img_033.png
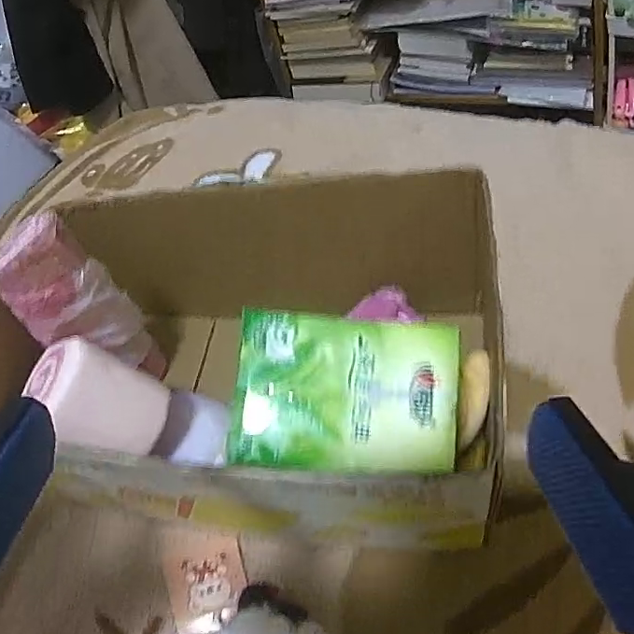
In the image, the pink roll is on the left.
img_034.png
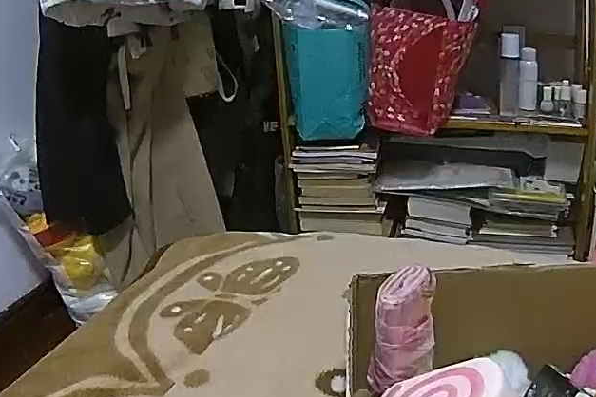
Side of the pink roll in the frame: right.
